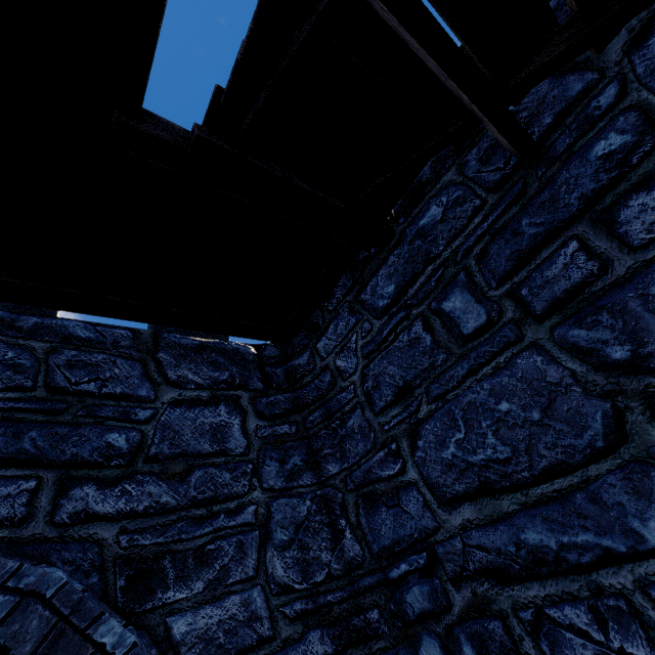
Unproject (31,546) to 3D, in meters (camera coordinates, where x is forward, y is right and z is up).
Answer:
(1.82, -1.65, -1.22)

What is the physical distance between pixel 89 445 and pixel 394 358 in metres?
2.33

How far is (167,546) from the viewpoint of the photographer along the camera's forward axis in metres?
2.16

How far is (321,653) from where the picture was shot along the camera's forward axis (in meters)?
2.22

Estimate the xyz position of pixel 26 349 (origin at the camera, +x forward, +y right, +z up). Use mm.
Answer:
(2486, -2288, -167)

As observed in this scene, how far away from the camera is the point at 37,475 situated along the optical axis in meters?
2.04

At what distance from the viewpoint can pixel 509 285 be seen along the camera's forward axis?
6.77ft

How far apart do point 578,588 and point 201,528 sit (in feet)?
7.36

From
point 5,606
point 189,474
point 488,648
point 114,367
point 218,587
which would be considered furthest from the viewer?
point 114,367

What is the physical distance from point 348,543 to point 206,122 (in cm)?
326

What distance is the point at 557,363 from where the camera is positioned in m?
1.79

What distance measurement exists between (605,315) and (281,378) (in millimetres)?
2835

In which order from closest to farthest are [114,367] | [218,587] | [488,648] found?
[488,648], [218,587], [114,367]

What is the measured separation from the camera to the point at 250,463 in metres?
2.86

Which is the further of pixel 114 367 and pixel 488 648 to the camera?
pixel 114 367

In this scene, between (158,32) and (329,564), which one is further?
(329,564)

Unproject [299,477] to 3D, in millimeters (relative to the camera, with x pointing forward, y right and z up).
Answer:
(2979, -256, -1364)

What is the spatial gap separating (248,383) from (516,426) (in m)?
2.48

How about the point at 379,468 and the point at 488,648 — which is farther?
the point at 379,468

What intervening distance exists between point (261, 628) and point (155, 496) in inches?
43.9

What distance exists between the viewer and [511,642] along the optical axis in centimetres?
175

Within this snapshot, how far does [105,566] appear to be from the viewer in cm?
193

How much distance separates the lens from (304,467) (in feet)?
10.0
